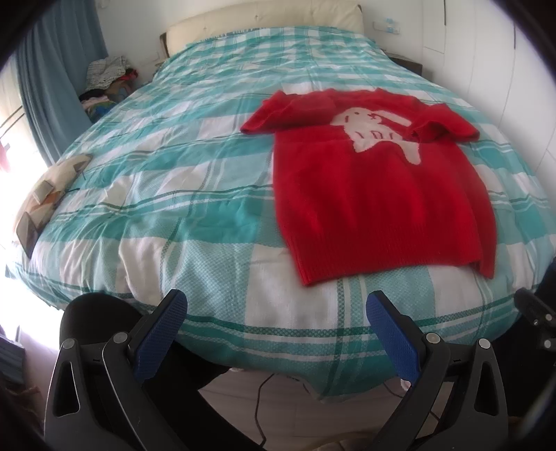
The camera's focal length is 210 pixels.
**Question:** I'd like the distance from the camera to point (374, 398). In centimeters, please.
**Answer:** Approximately 54.5 centimeters.

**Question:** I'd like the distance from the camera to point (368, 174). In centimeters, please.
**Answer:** Approximately 24.2 centimeters.

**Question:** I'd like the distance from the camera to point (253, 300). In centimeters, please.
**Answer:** Approximately 17.2 centimeters.

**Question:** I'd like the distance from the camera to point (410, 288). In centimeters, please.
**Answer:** Approximately 16.3 centimeters.

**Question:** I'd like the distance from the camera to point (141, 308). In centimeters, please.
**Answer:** Approximately 18.9 centimeters.

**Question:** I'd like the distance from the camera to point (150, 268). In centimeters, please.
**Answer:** Approximately 19.8 centimeters.

